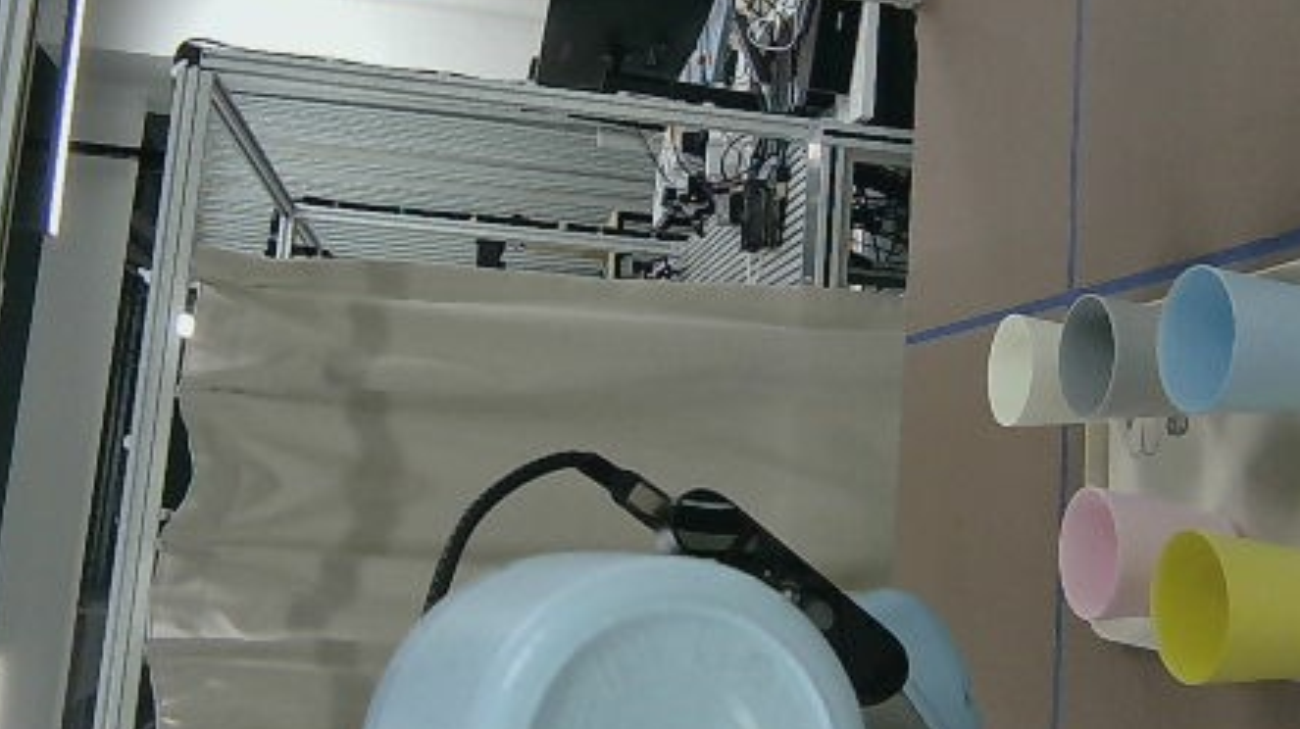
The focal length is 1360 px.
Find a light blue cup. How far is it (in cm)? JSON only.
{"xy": [1245, 342], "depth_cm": 65.6}
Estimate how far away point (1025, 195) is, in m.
1.148
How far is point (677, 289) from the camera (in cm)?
200.5
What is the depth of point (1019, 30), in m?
1.197
